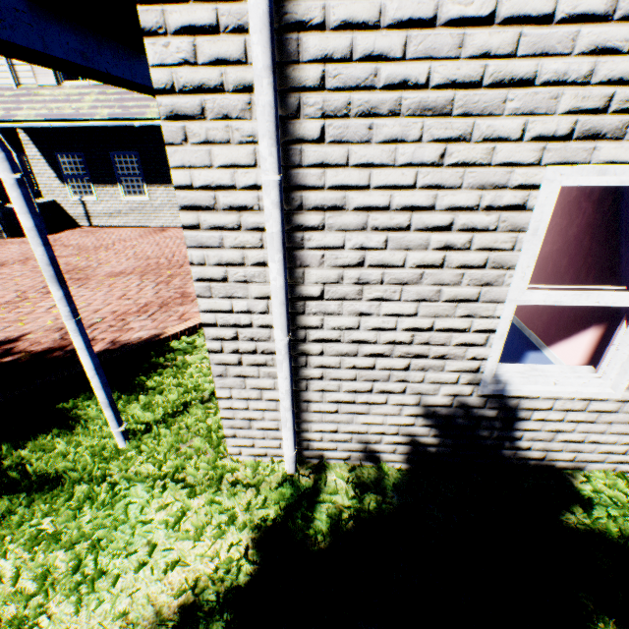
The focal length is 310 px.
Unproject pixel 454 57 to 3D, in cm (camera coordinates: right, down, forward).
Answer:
(67, -123, 150)

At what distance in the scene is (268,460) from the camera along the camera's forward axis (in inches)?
117

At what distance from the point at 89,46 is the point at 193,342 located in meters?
3.46

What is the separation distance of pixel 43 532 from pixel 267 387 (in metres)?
2.14

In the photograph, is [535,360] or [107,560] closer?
[107,560]

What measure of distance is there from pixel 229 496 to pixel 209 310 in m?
1.66

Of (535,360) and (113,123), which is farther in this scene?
(113,123)

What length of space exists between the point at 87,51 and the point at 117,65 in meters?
0.37

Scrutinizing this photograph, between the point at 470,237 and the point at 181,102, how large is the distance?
5.84 ft

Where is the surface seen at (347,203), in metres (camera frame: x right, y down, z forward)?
(0.19, -0.65, 1.85)

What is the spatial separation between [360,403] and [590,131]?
7.16ft

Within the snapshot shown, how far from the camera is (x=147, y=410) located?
11.3 feet

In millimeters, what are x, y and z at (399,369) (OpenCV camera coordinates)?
(644, 413, 2381)

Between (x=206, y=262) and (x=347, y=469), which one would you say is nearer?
(x=206, y=262)

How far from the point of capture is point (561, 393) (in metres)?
2.38

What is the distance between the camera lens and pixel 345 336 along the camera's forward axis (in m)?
2.28

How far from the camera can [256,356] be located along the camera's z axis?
7.89 ft

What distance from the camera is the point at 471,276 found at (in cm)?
201

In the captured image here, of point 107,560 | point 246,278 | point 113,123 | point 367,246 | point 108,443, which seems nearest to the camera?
point 367,246

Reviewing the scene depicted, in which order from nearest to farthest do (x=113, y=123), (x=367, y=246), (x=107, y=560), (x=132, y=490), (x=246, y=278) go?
(x=367, y=246)
(x=246, y=278)
(x=107, y=560)
(x=132, y=490)
(x=113, y=123)

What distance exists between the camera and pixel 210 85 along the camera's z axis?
1613 millimetres

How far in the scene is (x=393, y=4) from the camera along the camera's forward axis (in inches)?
56.3

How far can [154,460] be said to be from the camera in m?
2.96
